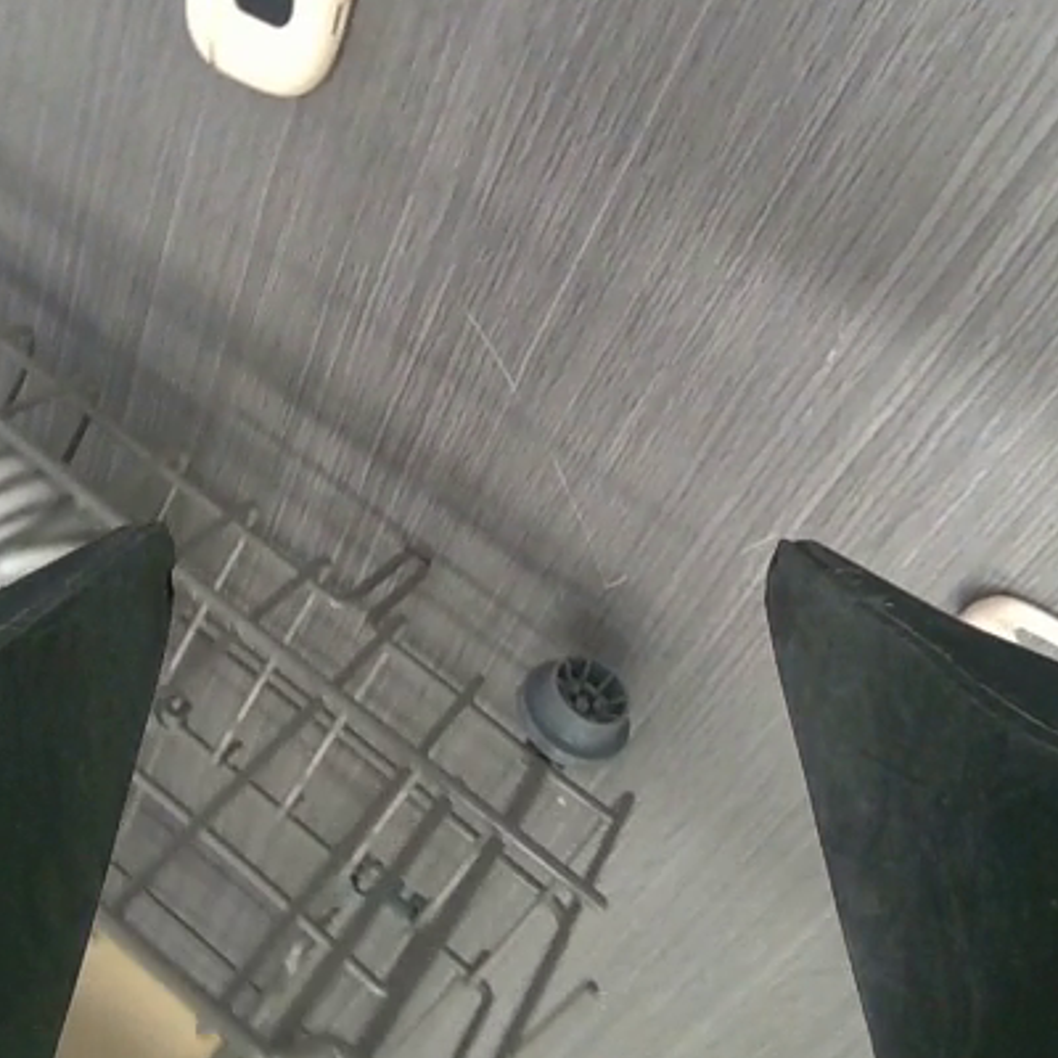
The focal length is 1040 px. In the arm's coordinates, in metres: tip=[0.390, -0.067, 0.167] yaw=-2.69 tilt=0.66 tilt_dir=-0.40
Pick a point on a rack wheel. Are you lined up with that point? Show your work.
Rack wheel: pixel (572, 699)
Spot straight below the gripper: (732, 317)
Offset right in the image ≈ -0.028 m
Offset up in the image ≈ -0.112 m
Image right, in the arm's axes = (cos(yaw), sin(yaw)) = (cos(-2.69), sin(-2.69)) = (-0.900, -0.436)
Image up, in the arm's axes = (-sin(yaw), cos(yaw)) = (0.436, -0.900)
Move = offset right × image right + offset up × image up = -0.028 × (-0.900, -0.436) + (-0.112) × (0.436, -0.900) = (-0.024, 0.113) m
Target = tip + move = (0.390, -0.067) + (-0.024, 0.113) = (0.366, 0.046) m
Length of the move = √((-0.024)² + 0.113²) = 0.116 m
Lined up (within 0.02 m)? 0.116 ≥ 0.02, so no
